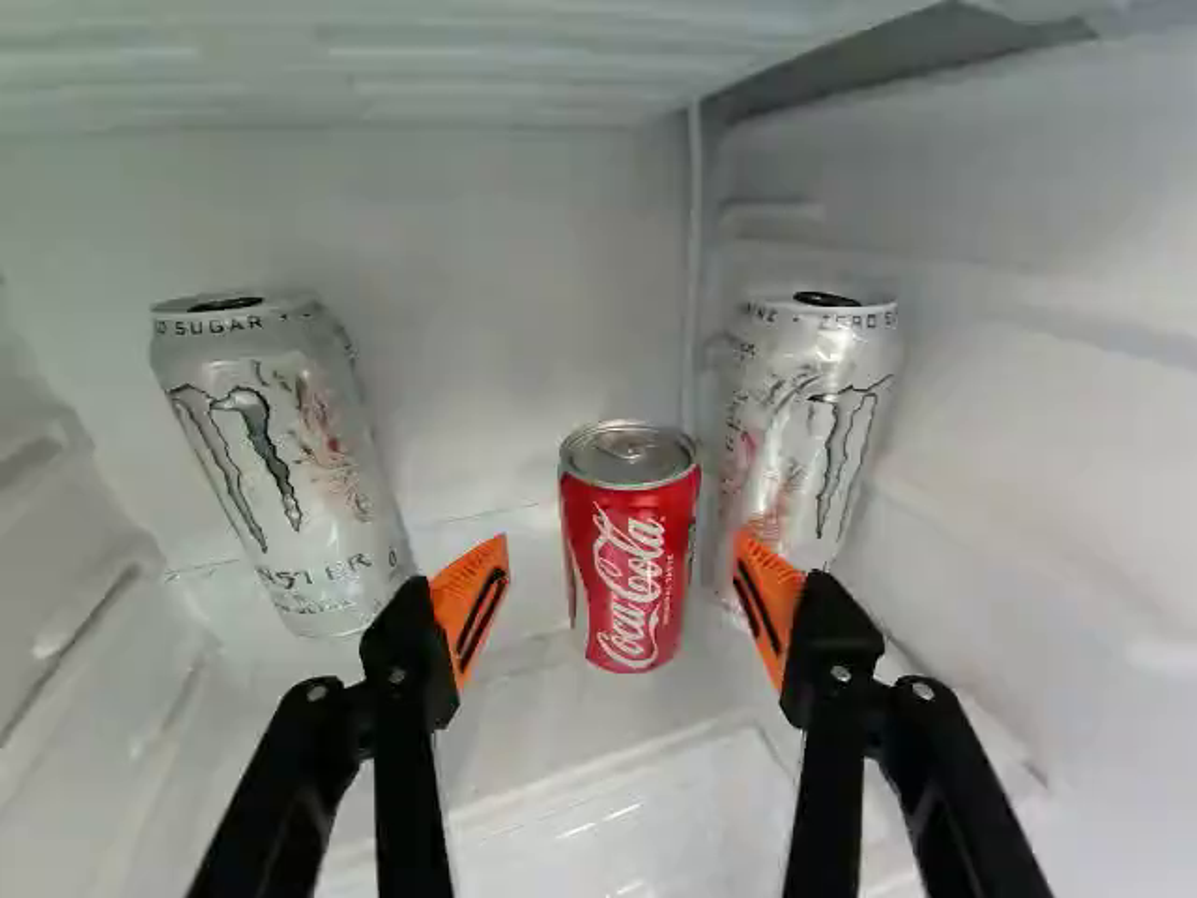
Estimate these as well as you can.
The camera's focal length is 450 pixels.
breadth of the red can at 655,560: 50 millimeters
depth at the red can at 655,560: 168 millimeters
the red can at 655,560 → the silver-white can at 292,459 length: 146 millimeters
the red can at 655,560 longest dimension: 110 millimeters
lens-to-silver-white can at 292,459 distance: 172 millimeters
